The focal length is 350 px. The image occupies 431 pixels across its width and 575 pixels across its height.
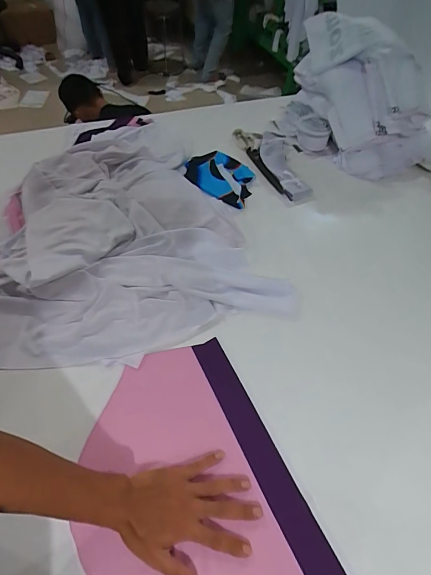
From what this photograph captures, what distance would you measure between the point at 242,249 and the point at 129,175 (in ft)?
1.05

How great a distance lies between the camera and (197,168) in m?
0.88

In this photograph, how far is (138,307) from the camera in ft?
2.15

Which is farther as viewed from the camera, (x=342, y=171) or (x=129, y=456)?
(x=342, y=171)

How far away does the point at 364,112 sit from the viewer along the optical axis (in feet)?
2.85

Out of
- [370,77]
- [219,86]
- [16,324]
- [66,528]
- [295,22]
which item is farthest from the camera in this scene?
[219,86]

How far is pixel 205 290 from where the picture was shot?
0.68m

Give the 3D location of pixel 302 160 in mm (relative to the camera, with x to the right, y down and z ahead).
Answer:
(234, -343, 950)

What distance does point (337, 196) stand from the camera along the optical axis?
34.05 inches

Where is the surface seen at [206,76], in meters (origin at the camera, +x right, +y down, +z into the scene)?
(-0.063, -1.464, 2.443)

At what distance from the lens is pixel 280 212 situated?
0.84m

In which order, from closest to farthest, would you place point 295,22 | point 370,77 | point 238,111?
1. point 370,77
2. point 238,111
3. point 295,22

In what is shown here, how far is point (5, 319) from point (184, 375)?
1.123 ft

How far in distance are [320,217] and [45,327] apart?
62.7cm

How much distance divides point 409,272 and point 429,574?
0.48 meters

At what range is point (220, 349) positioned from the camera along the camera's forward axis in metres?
0.63

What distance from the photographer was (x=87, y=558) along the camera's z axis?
1.450ft

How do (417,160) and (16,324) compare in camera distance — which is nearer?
(16,324)

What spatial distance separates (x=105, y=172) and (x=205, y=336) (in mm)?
475

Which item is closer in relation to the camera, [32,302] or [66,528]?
[66,528]

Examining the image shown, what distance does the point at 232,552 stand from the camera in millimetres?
444

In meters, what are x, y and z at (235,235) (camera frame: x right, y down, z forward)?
(0.043, -0.114, 0.767)

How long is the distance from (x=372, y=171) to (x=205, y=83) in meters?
2.05
